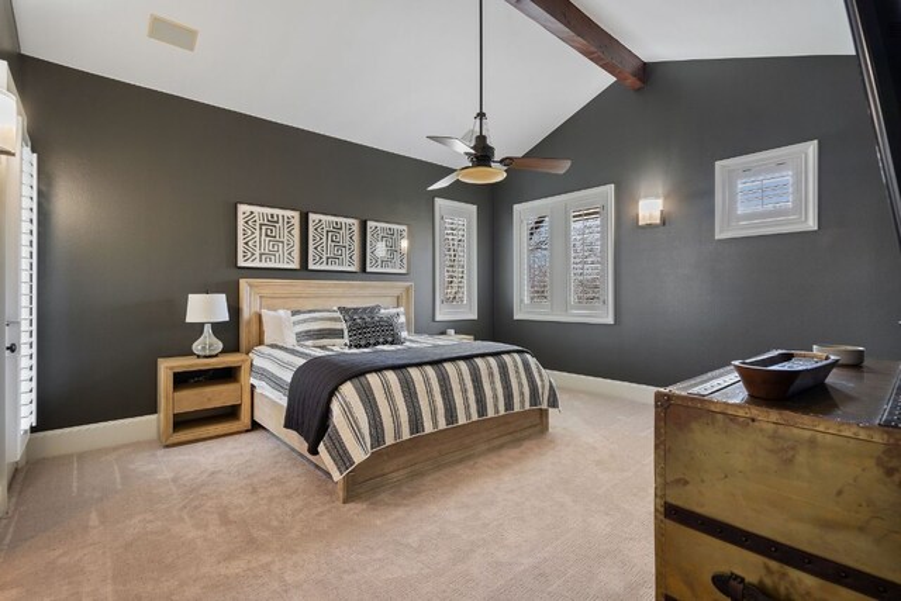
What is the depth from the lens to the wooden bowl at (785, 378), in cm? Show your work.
Edges: (742, 384), (838, 358)
True size parallel to the image plane: about 24.8 cm
Size in the image = sqrt((838 - 742)^2 + (384 - 358)^2) = 99 px
Focal length: about 440 px
Distance = focal length * true size / size in the image = 440 * 24.8 / 99 = 110.2 cm
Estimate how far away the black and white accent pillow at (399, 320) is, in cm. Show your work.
Edges: (382, 308), (406, 340)
True size parallel to the image plane: about 39.9 cm
Size in the image = sqrt((406 - 382)^2 + (340 - 308)^2) = 40 px
Distance = focal length * true size / size in the image = 440 * 39.9 / 40 = 438.9 cm
